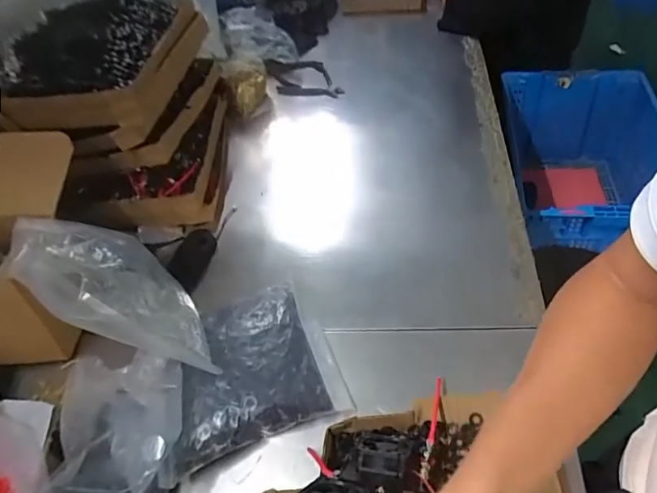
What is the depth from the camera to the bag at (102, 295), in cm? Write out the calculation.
Edges: (16, 223), (220, 372)
True span across the view ~ 29.7 cm
Apparent span = sqrt((220 - 16)**2 + (372 - 223)**2) = 253 px
Focal length ~ 470 px
Distance = focal length * true span / apparent span = 470 * 29.7 / 253 = 55.2 cm
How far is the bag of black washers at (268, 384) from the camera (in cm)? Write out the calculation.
Edges: (158, 482), (351, 401)
True span across the view ~ 26.0 cm
Apparent span = sqrt((351 - 158)**2 + (482 - 401)**2) = 209 px
Distance = focal length * true span / apparent span = 470 * 26.0 / 209 = 58.5 cm
